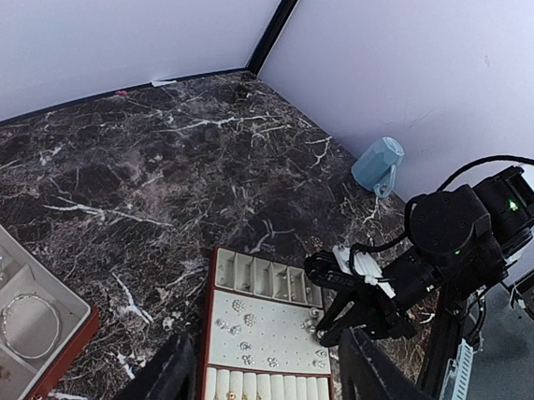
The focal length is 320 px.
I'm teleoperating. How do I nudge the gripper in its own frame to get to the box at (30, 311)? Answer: Left: 23.1cm; down: 13.3cm; forward: 10.3cm
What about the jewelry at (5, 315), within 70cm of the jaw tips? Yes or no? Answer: Yes
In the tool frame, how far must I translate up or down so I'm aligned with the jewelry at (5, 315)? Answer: Down: 12.3cm
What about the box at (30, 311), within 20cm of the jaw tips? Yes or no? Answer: No
